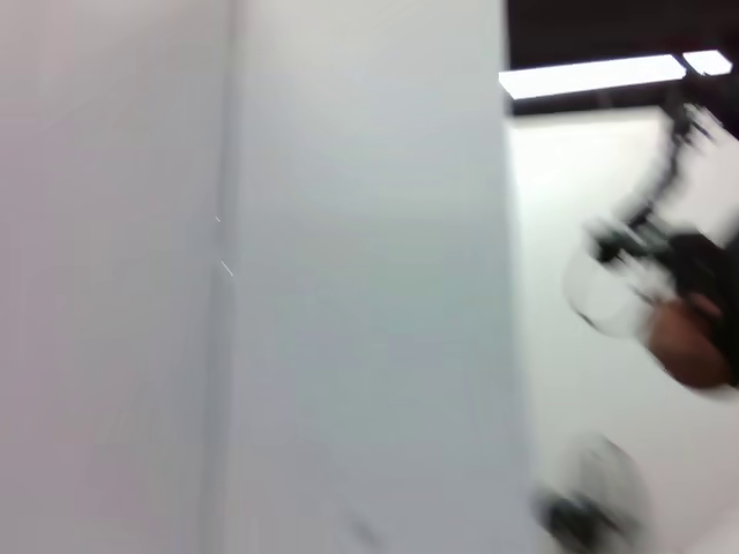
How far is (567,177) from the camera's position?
1.996 metres

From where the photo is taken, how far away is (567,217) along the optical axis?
1.957 metres

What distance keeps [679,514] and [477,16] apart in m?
1.323

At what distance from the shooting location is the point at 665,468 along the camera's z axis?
66.93 inches

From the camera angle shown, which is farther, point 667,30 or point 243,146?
point 667,30

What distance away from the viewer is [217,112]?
2.569 feet

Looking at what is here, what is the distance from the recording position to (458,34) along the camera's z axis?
0.817 m

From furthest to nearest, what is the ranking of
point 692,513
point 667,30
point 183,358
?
point 667,30 > point 692,513 > point 183,358

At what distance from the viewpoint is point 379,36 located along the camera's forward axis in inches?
32.19

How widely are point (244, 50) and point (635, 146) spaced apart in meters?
1.481

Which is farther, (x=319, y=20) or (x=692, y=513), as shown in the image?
(x=692, y=513)

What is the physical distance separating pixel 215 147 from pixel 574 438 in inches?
52.81

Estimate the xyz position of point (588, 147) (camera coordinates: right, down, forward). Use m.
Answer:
(0.643, -0.378, 2.013)

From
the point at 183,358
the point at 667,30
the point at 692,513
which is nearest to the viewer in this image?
the point at 183,358

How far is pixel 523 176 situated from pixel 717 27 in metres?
0.809

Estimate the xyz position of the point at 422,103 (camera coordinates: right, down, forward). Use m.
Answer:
(0.068, -0.201, 0.801)

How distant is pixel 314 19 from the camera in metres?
0.826

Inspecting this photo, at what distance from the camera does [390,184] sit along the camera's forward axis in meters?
0.784

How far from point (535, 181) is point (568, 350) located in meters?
0.494

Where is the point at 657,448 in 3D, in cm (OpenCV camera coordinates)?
(71.8, 41.0, 172.6)

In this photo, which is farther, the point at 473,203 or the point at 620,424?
the point at 620,424

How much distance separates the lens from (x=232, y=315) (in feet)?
2.470

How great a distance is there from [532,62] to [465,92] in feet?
5.476
